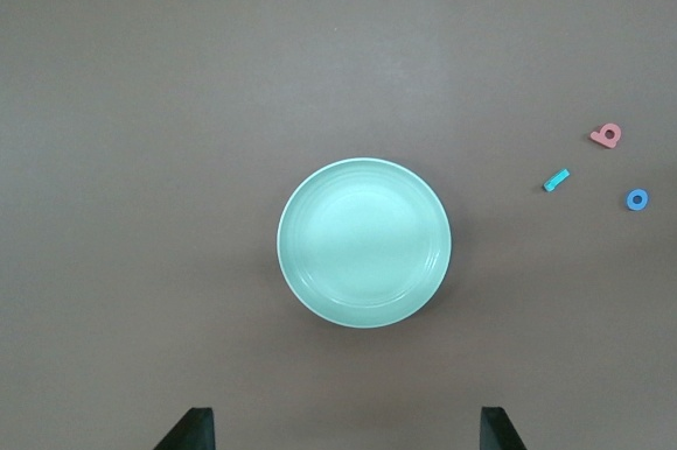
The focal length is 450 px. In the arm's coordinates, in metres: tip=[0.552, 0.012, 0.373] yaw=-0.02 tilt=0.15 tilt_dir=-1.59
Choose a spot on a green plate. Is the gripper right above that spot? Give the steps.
Green plate: pixel (364, 237)
Spot straight below the gripper: (367, 226)
Error right in the image: about -0.004 m
Error up in the image: about -0.013 m
Image right, in the arm's axes = (cos(yaw), sin(yaw)) = (cos(-0.02), sin(-0.02)) = (1.000, -0.020)
Image up, in the arm's axes = (-sin(yaw), cos(yaw)) = (0.020, 1.000)
Move = error right * image right + error up * image up = -0.004 * (1.000, -0.020) + (-0.013) * (0.020, 1.000) = (-0.004, -0.013) m
New position = tip + move = (0.552, 0.012) + (-0.004, -0.013) = (0.548, -0.001) m
Length of the move = sqrt((-0.004)^2 + (-0.013)^2) = 0.014 m
Lined up (within 0.02 m)? 0.014 < 0.02, so yes
